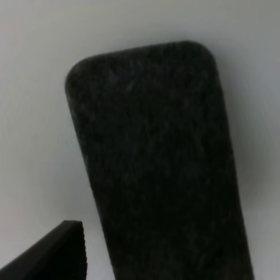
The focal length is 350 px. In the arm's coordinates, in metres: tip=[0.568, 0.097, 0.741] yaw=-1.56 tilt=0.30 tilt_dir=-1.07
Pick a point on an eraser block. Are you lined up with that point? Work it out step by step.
Eraser block: pixel (154, 163)
Spot straight below the gripper: (196, 228)
Offset right in the image ≈ -0.014 m
Offset up in the image ≈ 0.026 m
Image right, in the arm's axes = (cos(yaw), sin(yaw)) = (cos(-1.56), sin(-1.56)) = (0.011, -1.000)
Image up, in the arm's axes = (-sin(yaw), cos(yaw)) = (1.000, 0.011)
Move = offset right × image right + offset up × image up = -0.014 × (0.011, -1.000) + 0.026 × (1.000, 0.011) = (0.026, 0.014) m
Goal = tip + move = (0.568, 0.097) + (0.026, 0.014) = (0.594, 0.111) m
Length of the move = √(0.026² + 0.014²) = 0.030 m
Lined up (within 0.02 m)? 0.030 ≥ 0.02, so no
